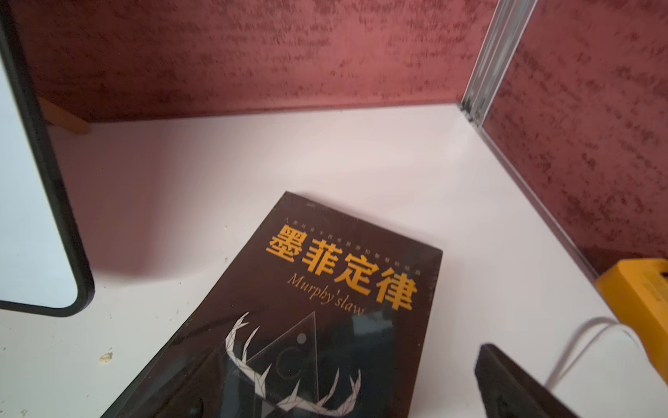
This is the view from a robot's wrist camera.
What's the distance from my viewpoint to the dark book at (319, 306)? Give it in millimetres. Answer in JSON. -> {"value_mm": 184}
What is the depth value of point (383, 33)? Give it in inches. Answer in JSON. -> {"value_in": 14.4}
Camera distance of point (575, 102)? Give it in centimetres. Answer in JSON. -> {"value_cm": 29.4}
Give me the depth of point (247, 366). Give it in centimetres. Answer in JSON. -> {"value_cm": 16.3}
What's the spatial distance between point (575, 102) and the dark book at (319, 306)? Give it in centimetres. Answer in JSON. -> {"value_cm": 35.2}
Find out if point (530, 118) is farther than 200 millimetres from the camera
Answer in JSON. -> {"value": true}
